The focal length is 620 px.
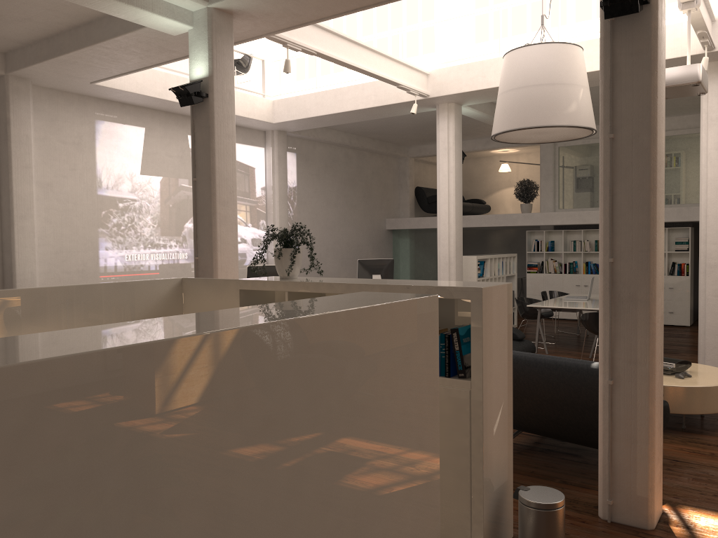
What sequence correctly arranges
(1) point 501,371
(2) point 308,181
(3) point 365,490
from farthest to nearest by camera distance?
(2) point 308,181 → (1) point 501,371 → (3) point 365,490

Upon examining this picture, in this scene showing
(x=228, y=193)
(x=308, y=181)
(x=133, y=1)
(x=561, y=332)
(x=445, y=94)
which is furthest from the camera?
(x=308, y=181)

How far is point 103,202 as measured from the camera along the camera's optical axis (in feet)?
38.6

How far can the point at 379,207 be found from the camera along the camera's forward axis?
1963 centimetres

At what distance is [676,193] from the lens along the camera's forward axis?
16079 mm

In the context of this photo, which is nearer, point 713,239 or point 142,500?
point 142,500

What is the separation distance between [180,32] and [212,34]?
539mm

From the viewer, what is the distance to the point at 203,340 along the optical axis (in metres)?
2.19

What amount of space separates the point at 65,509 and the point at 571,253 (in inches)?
671

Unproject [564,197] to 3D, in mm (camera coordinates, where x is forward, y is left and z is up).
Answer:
(17711, -5862, 2027)

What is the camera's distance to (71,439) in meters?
1.79

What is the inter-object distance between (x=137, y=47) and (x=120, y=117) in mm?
3657

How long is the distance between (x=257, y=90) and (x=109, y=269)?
5.88m

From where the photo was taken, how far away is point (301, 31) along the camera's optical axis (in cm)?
887

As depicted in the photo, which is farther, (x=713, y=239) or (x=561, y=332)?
(x=561, y=332)

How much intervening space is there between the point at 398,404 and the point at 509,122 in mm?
5733

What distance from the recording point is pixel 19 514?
1.67 meters

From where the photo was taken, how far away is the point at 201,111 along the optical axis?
24.2 feet

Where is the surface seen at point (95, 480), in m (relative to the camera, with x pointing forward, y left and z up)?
(1.85, 0.79, -0.63)

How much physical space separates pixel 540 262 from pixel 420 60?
743cm

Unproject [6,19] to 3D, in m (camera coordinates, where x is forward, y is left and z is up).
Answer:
(8.46, 4.80, 3.40)

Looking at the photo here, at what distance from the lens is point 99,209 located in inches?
461

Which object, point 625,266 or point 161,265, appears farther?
point 161,265
